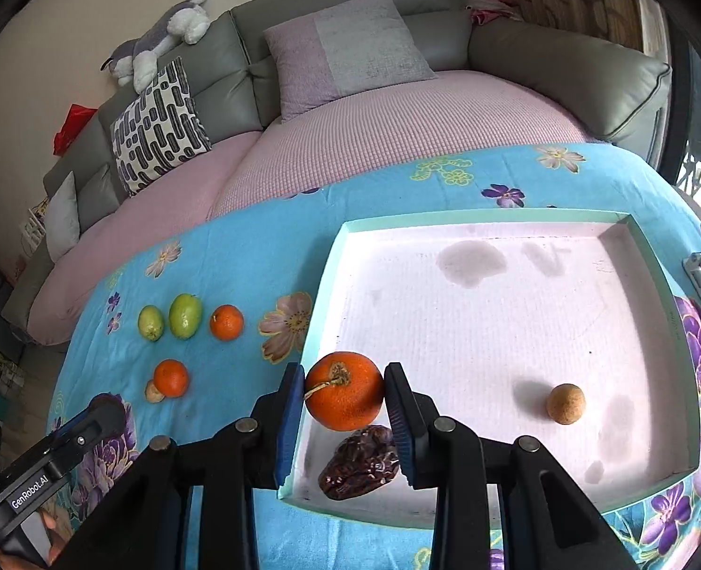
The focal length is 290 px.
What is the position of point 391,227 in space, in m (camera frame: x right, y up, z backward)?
(0.037, 0.051, -0.253)

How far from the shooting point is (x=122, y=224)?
2.105ft

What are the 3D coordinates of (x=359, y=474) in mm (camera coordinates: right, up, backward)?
(6, -103, -134)

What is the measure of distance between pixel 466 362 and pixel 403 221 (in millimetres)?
131

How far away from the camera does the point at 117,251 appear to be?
552 mm

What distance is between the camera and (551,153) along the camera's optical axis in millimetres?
288

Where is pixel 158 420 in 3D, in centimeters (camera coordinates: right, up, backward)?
(-19.4, -13.6, -22.1)

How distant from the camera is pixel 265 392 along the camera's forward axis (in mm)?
214

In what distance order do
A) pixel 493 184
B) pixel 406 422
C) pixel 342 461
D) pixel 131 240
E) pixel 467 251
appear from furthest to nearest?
pixel 131 240, pixel 493 184, pixel 467 251, pixel 342 461, pixel 406 422

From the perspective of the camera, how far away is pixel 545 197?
248mm

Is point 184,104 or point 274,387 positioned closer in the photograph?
point 274,387

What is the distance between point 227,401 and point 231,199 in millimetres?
383

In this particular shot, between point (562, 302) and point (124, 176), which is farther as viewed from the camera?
point (124, 176)

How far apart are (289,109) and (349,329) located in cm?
64.7

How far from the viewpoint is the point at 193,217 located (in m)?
0.52

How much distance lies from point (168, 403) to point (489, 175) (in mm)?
431

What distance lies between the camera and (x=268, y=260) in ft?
1.02

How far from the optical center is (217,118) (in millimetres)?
770

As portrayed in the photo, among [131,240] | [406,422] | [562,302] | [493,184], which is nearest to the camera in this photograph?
[406,422]

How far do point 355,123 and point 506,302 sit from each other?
42.7 centimetres

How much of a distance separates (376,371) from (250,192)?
0.44 meters

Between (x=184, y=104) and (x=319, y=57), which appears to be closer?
(x=319, y=57)

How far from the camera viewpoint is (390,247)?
0.861 ft
